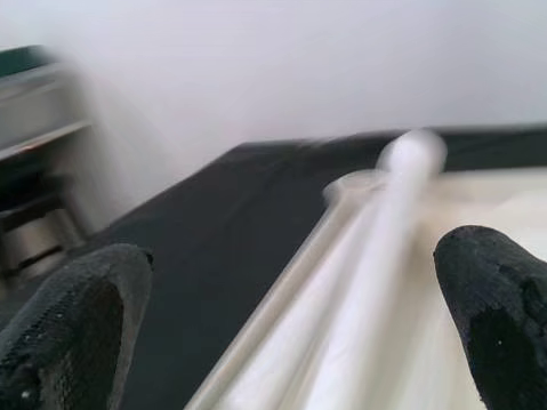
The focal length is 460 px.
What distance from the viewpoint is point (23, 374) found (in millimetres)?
58

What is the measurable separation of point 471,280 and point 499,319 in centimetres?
1.0

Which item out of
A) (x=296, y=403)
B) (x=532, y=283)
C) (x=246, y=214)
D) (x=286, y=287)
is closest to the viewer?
(x=532, y=283)

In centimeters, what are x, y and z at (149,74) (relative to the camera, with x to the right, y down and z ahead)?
(-22.2, -23.2, 81.9)

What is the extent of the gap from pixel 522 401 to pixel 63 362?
68 mm

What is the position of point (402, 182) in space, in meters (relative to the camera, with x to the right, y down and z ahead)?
(0.089, -0.016, 0.327)

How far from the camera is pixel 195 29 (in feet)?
2.541

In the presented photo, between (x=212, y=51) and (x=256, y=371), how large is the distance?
2.142 ft

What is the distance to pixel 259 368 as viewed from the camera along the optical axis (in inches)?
9.18

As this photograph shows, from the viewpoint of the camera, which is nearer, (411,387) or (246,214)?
(411,387)

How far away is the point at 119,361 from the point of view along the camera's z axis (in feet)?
0.264

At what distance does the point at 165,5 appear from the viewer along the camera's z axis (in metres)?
0.774

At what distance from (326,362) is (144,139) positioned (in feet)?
2.430

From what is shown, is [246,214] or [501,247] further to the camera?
[246,214]

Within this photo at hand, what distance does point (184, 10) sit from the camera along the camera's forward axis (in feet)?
2.525

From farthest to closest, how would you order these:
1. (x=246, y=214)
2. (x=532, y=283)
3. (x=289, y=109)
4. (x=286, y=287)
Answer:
1. (x=289, y=109)
2. (x=246, y=214)
3. (x=286, y=287)
4. (x=532, y=283)

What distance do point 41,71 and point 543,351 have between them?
989 mm

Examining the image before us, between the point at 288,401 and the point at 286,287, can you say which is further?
the point at 286,287

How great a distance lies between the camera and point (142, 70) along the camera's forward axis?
81.9cm

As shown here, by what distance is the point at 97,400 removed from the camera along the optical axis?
7.2cm

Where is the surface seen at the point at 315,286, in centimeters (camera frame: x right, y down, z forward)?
(2.5, 4.9, 28.5)

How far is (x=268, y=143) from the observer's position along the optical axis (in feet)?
2.621

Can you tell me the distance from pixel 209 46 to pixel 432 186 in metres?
0.548
